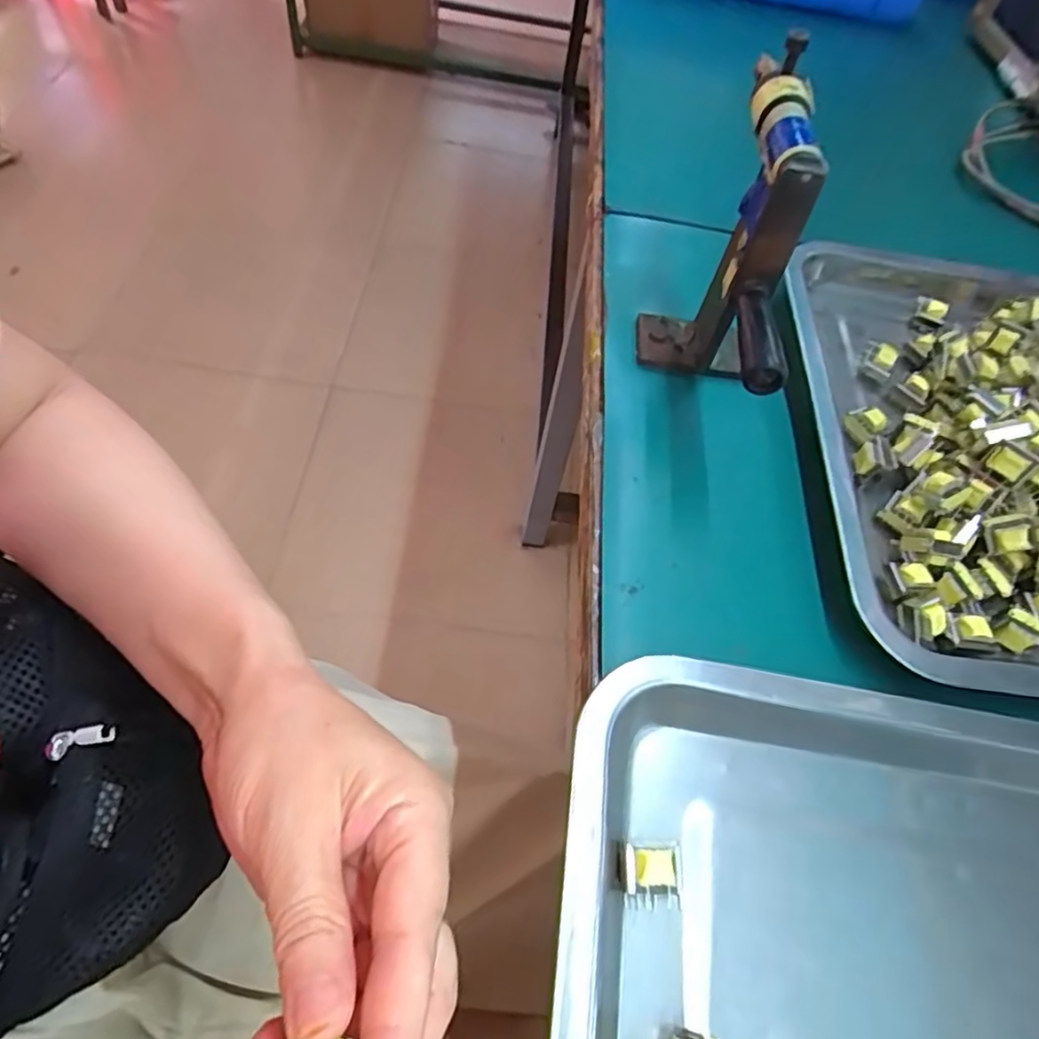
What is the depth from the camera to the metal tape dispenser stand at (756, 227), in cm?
32.1
